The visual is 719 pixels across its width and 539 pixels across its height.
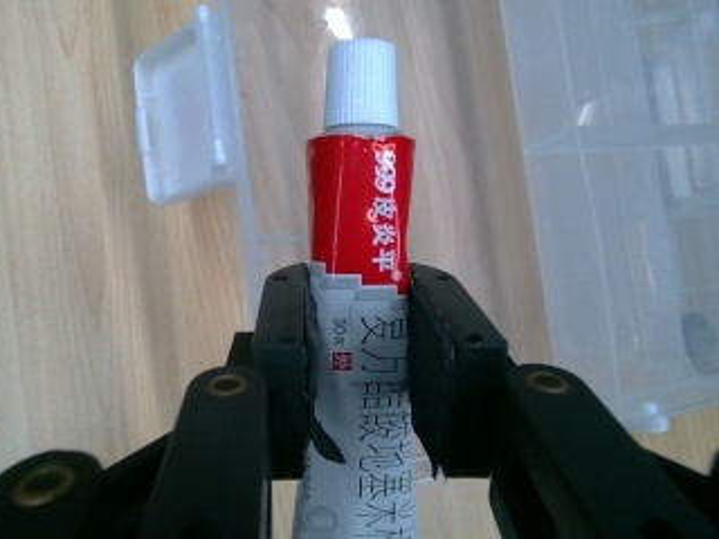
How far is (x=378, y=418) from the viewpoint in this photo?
9.5 cm

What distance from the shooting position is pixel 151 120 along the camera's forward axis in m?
0.211

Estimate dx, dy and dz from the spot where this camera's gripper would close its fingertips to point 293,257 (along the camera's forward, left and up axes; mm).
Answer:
(168, 37, 16)

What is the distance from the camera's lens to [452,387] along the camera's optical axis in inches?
3.05

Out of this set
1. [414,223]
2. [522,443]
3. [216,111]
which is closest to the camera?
[522,443]

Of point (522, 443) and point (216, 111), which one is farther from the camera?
point (216, 111)

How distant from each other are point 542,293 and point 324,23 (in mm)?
221

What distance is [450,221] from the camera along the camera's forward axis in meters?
0.315

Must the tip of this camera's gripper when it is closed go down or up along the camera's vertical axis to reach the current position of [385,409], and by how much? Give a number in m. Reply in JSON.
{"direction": "down", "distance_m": 0.019}

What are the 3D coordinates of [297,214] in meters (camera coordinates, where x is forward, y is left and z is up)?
(0.284, 0.037, 0.032)

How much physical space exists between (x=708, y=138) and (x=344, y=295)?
40.7cm

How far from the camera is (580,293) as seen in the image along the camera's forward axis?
0.342m

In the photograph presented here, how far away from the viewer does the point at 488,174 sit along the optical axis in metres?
0.326

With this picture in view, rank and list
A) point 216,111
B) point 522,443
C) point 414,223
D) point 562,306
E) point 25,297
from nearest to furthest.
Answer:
point 522,443, point 216,111, point 25,297, point 414,223, point 562,306

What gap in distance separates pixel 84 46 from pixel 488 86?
0.248 metres

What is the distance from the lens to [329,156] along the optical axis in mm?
93

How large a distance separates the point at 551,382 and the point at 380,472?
0.127 feet

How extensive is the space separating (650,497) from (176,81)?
21.2 centimetres

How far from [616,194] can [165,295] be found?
310 mm

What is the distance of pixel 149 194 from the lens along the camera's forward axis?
0.682 ft

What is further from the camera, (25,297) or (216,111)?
(25,297)

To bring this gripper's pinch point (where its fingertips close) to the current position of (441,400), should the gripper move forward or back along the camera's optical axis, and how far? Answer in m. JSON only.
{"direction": "back", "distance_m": 0.032}

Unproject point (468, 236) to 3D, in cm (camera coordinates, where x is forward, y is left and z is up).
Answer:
(31.8, -6.8, 2.1)

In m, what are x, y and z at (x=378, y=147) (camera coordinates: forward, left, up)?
(0.093, -0.003, 0.023)

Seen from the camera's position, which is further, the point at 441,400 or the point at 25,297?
the point at 25,297

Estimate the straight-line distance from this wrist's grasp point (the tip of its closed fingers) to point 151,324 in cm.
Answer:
17.9

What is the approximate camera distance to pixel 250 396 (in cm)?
6.7
